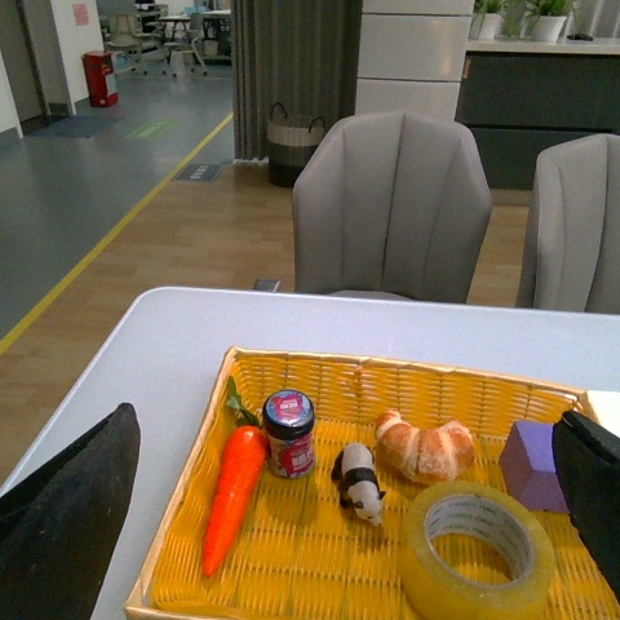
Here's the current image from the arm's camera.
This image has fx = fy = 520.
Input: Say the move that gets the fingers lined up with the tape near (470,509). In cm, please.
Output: 14.0 right; 28.6 down
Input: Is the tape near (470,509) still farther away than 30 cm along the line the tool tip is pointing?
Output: no
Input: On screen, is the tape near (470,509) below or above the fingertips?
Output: below
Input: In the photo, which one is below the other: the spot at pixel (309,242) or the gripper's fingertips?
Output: the gripper's fingertips
